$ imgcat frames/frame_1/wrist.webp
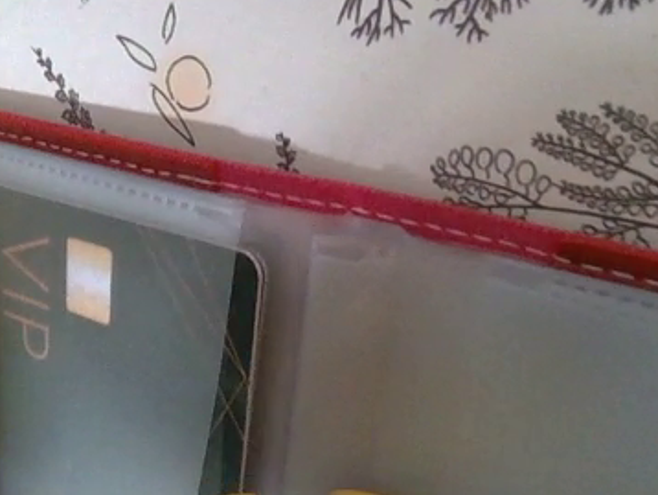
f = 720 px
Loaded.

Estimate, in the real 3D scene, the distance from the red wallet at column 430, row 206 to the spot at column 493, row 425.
2.7 centimetres
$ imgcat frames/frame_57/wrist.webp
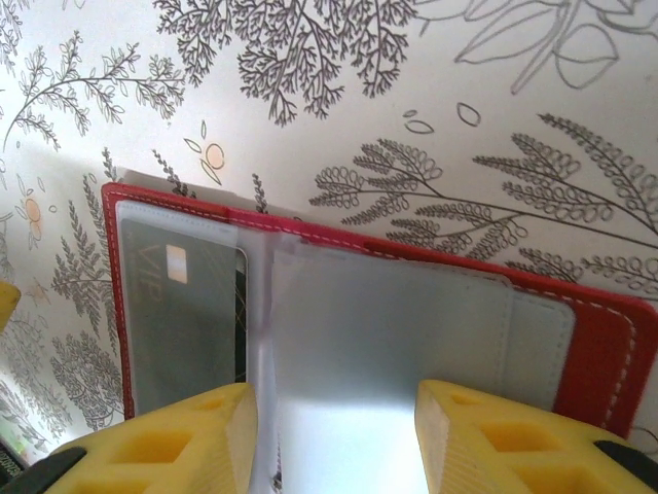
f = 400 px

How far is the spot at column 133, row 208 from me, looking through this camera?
12.6 centimetres
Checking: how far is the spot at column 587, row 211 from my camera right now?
7.2 centimetres
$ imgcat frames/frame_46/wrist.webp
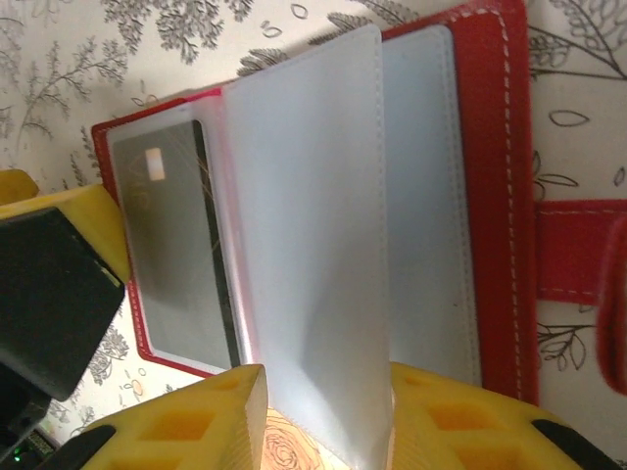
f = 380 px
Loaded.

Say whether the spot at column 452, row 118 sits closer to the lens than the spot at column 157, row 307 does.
yes
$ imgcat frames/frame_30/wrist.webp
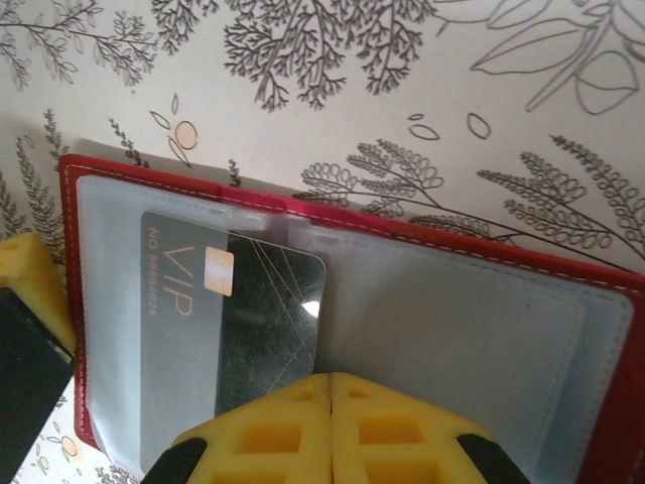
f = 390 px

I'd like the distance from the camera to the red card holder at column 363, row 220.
8.7 centimetres
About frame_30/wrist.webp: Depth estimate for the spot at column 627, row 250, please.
6.9 centimetres
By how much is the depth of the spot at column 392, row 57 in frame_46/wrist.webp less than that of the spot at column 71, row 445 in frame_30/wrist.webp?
7.5 centimetres
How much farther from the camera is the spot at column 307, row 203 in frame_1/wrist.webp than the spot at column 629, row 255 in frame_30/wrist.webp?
2.1 centimetres
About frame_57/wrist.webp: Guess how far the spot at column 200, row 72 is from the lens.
11.3 centimetres
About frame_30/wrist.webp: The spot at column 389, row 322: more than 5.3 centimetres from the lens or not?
yes
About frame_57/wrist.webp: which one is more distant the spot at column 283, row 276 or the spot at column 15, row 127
the spot at column 15, row 127
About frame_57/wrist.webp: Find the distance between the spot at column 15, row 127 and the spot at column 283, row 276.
15.9 centimetres
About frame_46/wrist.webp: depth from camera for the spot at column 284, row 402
12.3 centimetres
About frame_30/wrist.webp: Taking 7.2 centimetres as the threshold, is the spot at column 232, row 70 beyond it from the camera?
yes
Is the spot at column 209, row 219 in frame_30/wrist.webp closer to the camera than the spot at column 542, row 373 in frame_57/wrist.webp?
no
